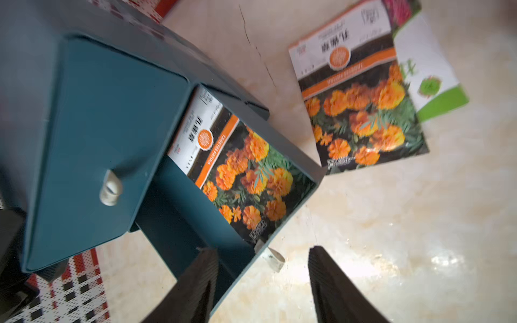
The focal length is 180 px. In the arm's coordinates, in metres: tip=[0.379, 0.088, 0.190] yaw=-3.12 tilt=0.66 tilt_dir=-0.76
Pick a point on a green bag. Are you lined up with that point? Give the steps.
Green bag: pixel (430, 78)
Spot straight below the gripper: (323, 197)
Gap right in the image ≈ 0.109 m
Gap up in the image ≈ 0.131 m
Image right, in the arm's axes = (cos(yaw), sin(yaw)) = (cos(-3.12), sin(-3.12)) = (-1.000, -0.022)
Image up, in the arm's axes = (-sin(yaw), cos(yaw)) = (0.022, -1.000)
Move = gap right × image right + gap up × image up = 0.109 × (-1.000, -0.022) + 0.131 × (0.022, -1.000) = (-0.106, -0.133) m
New position = tip + move = (0.379, 0.088) + (-0.106, -0.133) = (0.273, -0.045) m
Distance to move = √((-0.106)² + (-0.133)²) = 0.170 m
Lined up (within 0.02 m)? 0.170 ≥ 0.02, so no
